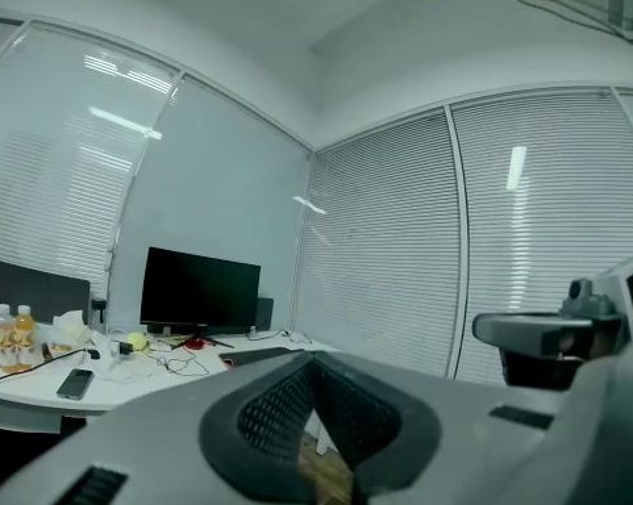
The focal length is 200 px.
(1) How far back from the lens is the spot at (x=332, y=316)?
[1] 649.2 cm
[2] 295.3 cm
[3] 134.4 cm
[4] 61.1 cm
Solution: 3
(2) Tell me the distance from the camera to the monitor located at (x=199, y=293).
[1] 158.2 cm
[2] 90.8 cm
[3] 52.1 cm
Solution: 2
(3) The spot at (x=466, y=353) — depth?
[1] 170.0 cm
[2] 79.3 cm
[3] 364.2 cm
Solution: 2
